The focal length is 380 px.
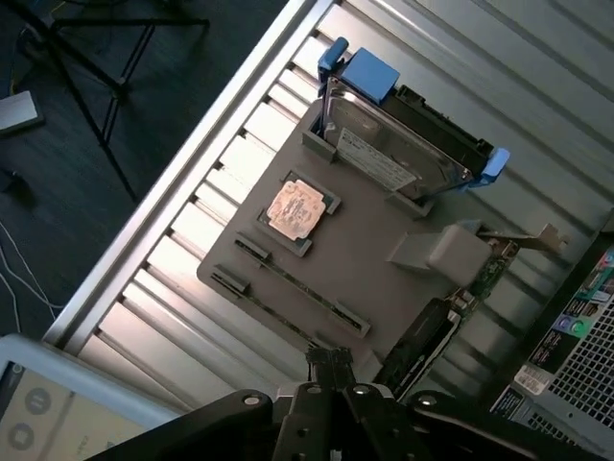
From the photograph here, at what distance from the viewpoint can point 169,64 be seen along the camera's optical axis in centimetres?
119.3

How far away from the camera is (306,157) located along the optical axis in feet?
1.17

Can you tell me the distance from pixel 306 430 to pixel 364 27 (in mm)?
377

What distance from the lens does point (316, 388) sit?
10.7 cm

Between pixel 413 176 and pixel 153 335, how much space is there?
0.924 feet

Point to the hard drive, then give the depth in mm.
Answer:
(398,148), 230 mm

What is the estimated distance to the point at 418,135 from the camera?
0.682 feet

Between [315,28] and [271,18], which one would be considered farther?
[271,18]

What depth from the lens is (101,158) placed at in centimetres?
119.8

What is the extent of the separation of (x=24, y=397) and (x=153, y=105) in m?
1.05

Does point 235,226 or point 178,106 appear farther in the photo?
point 178,106

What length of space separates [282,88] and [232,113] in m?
0.05

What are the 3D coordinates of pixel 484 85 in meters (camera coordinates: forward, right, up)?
(0.362, 0.173, 0.144)

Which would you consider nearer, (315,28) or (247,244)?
(247,244)

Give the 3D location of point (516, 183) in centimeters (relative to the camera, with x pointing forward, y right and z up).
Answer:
(36.1, 20.3, 4.9)

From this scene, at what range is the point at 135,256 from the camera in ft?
1.20

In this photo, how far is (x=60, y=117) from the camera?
1.21 m

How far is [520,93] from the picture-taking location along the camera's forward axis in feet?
1.19
